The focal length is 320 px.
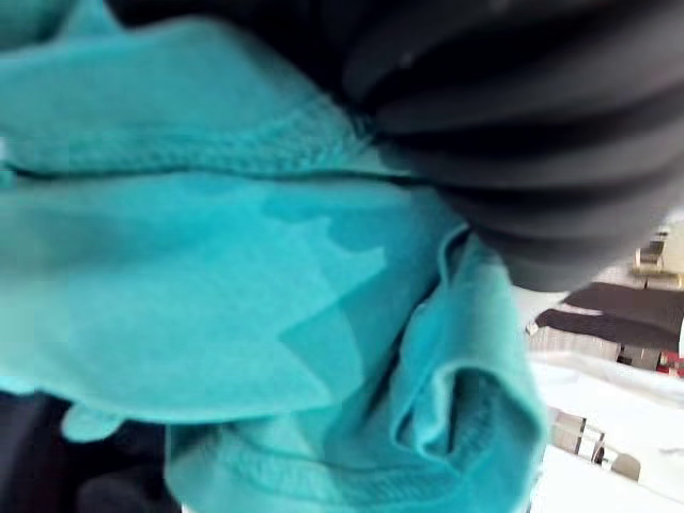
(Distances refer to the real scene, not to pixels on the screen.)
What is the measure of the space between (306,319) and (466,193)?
1.82 inches

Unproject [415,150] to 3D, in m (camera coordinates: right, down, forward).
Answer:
(0.013, -0.024, 0.065)

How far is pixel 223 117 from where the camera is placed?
64 millimetres

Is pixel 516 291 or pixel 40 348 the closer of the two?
pixel 40 348

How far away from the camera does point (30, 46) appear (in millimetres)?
58

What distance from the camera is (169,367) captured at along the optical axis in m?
0.07

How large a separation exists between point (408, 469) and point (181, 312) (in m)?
0.07

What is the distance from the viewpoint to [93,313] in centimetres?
6.9

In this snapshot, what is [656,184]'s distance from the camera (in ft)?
0.19

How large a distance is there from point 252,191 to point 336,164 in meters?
0.02

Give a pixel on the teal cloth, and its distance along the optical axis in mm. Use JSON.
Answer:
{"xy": [247, 311], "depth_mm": 73}

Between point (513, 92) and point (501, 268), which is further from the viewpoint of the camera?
point (501, 268)

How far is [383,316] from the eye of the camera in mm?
82

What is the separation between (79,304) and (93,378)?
0.058 ft

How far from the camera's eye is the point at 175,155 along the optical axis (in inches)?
2.60

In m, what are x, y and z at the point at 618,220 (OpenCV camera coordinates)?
(0.053, -0.010, 0.064)

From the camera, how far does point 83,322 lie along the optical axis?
6.9 centimetres
